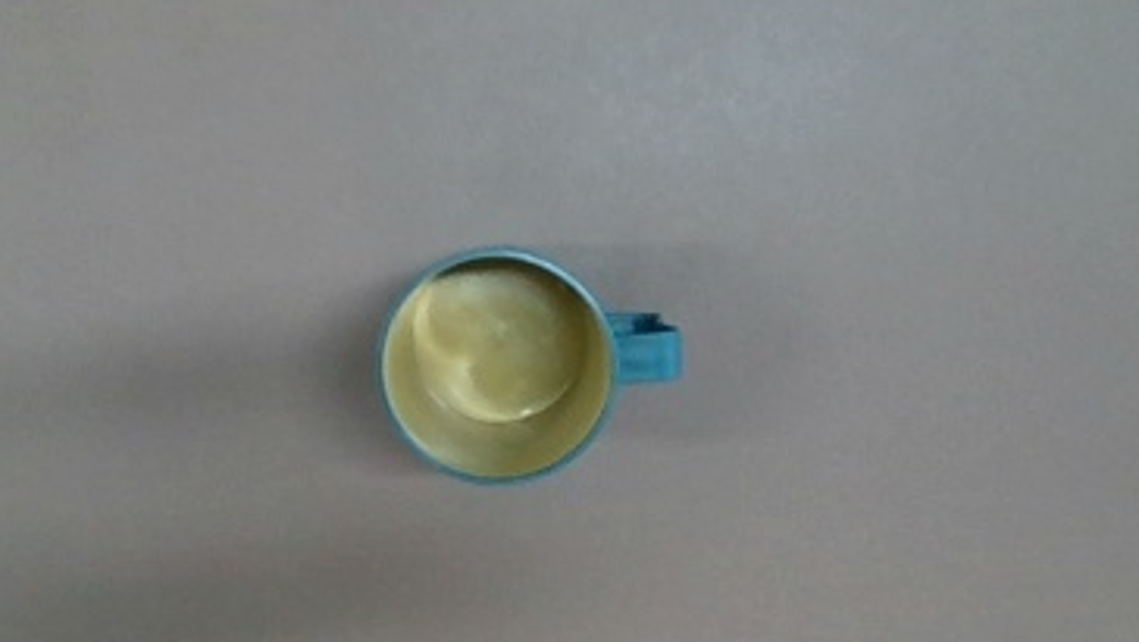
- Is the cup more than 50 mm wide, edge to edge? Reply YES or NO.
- YES.
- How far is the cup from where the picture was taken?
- About 506 mm.
